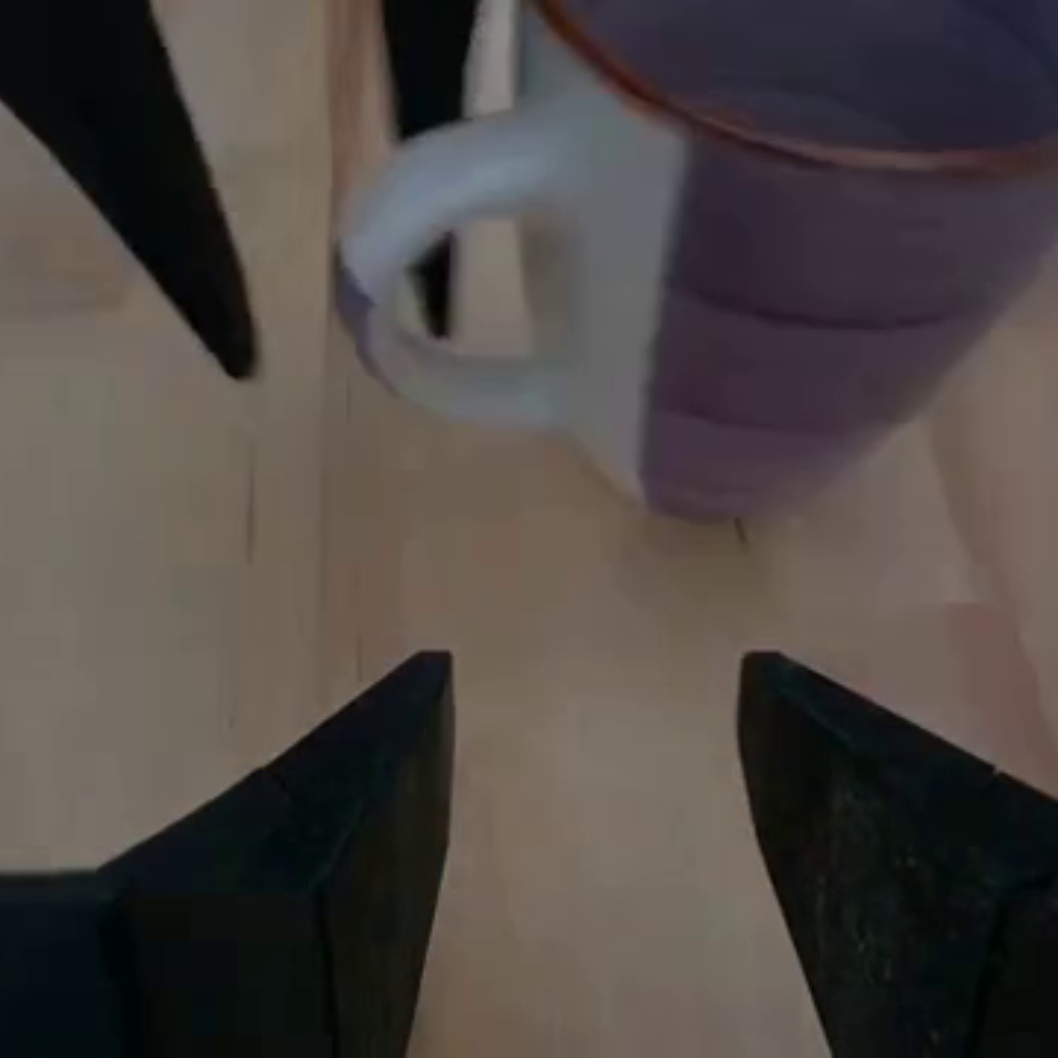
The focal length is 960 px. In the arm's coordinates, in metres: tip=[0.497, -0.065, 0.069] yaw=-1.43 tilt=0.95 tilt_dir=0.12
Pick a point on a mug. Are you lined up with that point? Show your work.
Mug: at (815, 236)
Where the gripper would land, going straight down: (577, 869)
Offset right in the image ≈ 0.023 m
Offset up in the image ≈ 0.047 m
Image right, in the arm's axes = (cos(yaw), sin(yaw)) = (cos(-1.43), sin(-1.43)) = (0.140, -0.990)
Image up, in the arm's axes = (-sin(yaw), cos(yaw)) = (0.990, 0.140)
Move = offset right × image right + offset up × image up = 0.023 × (0.140, -0.990) + 0.047 × (0.990, 0.140) = (0.050, -0.016) m
New position = tip + move = (0.497, -0.065) + (0.050, -0.016) = (0.547, -0.081) m
Distance to move = √(0.050² + (-0.016)²) = 0.052 m
Lined up (within 0.02 m)? 0.052 ≥ 0.02, so no
